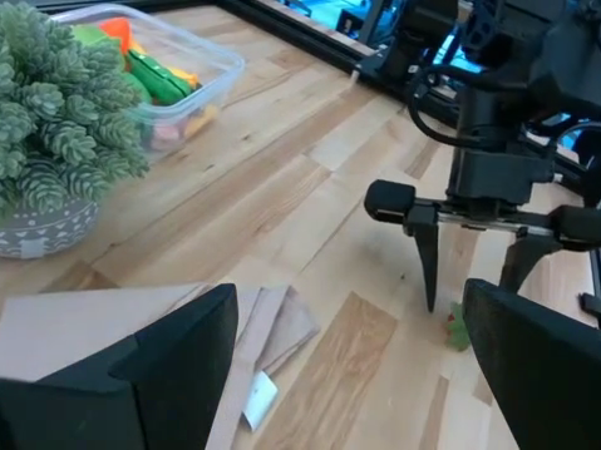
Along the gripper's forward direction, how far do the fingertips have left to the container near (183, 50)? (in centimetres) approximately 39.8 cm
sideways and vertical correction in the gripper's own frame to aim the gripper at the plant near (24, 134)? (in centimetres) left 15.1 cm, up 3.1 cm
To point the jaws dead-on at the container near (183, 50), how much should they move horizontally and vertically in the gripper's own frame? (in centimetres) left 15.5 cm, up 8.9 cm
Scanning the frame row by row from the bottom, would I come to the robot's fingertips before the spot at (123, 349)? no
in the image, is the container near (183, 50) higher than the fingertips yes
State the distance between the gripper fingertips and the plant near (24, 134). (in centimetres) approximately 18.5 cm
